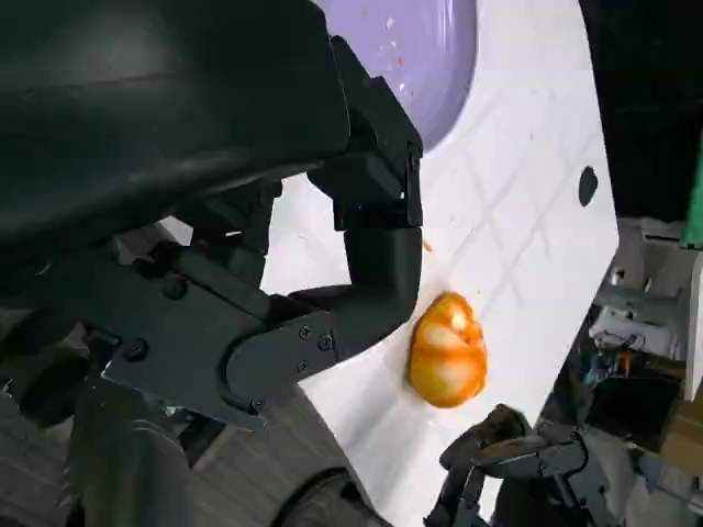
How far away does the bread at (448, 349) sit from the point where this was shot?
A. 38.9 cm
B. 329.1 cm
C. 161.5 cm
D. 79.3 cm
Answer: A.
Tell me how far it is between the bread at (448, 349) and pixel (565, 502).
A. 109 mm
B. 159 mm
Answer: B.
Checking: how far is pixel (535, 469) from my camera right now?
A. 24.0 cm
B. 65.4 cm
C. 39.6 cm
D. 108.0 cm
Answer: A.
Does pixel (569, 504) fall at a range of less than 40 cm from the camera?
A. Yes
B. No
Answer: A.
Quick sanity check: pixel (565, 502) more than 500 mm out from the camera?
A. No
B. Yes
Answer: A.
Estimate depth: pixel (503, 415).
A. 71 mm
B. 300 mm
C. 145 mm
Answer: B.
